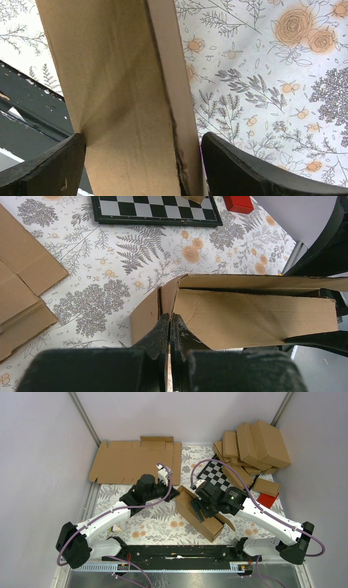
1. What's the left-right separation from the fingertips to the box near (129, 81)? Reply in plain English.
My estimate is 0.7 cm left.
